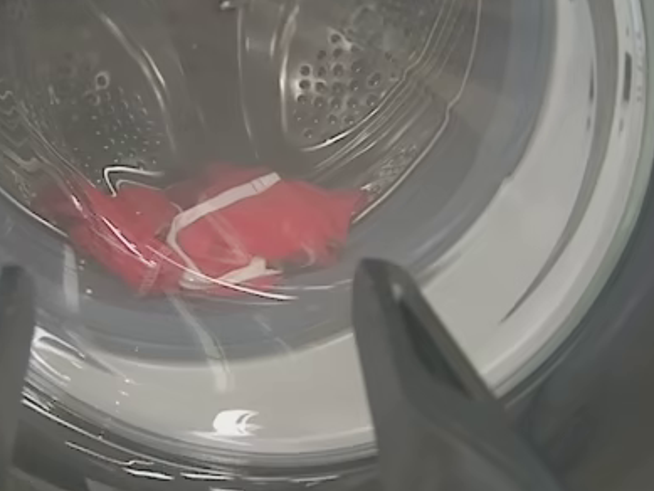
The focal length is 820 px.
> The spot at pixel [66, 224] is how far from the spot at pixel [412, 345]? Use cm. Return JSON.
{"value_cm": 37.8}
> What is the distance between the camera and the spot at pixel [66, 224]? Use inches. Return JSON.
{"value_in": 17.1}
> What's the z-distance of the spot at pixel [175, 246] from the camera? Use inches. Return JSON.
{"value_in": 17.4}
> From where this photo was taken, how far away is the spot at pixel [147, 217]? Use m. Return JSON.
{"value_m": 0.435}
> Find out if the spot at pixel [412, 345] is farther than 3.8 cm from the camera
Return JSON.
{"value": true}
